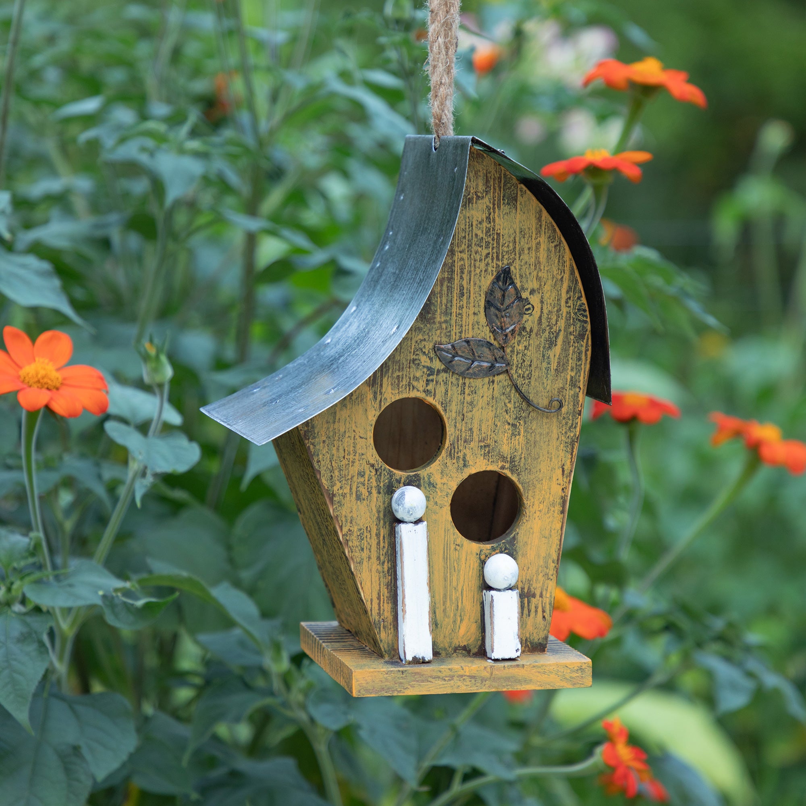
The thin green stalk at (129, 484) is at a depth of 63.0 centimetres.
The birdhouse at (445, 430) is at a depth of 59.7 centimetres.
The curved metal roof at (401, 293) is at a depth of 58.1 centimetres.
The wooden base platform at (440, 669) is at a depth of 57.4 centimetres.
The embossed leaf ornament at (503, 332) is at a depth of 59.8 centimetres.
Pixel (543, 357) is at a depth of 60.6 centimetres.
